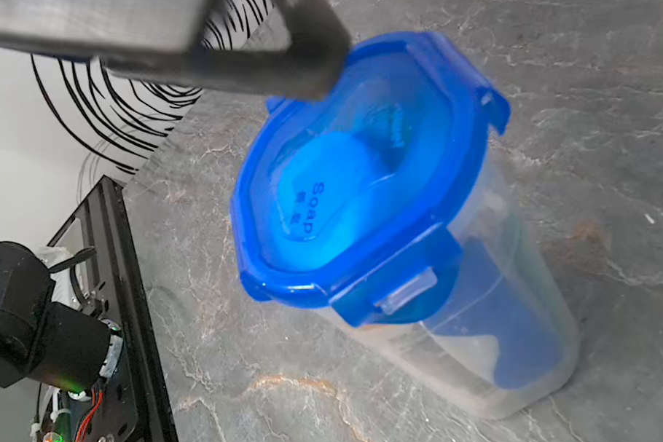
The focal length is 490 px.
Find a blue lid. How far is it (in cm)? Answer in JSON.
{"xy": [361, 166], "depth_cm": 13.6}
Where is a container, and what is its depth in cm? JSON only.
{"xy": [381, 236], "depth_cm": 12.1}
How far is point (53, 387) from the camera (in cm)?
45.9
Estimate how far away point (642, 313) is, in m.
0.208
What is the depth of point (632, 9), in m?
0.277
